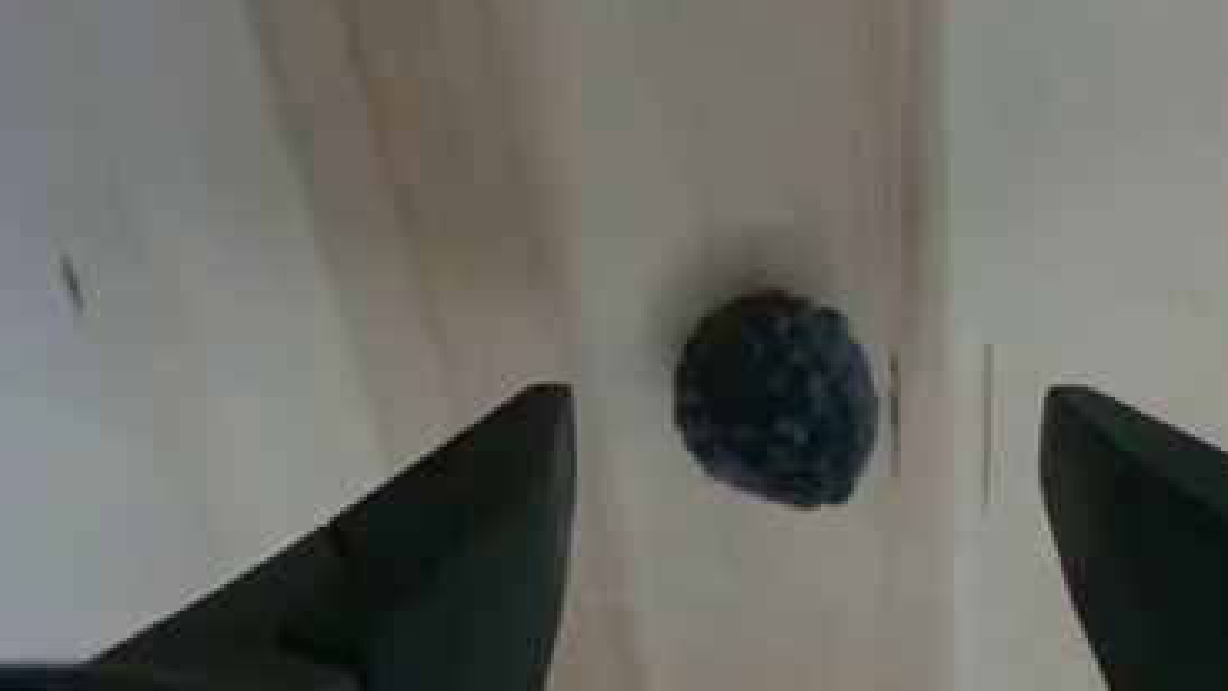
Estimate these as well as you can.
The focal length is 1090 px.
[request] open gripper how much for the dark round berry at (779,398)? In metres, please.
[reply] 0.023
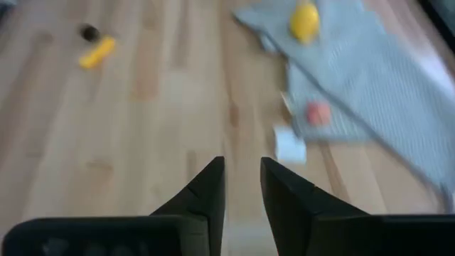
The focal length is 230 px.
[request] open gripper how much for the small white block at (289,145)? In metres, please.
[reply] 0.039
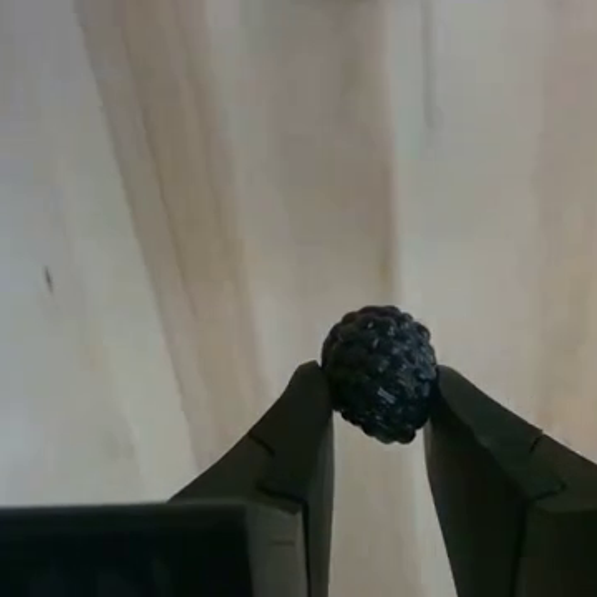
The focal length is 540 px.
[request] open gripper how much for the dark berry at (378,373)? In metres, please.
[reply] 0.020
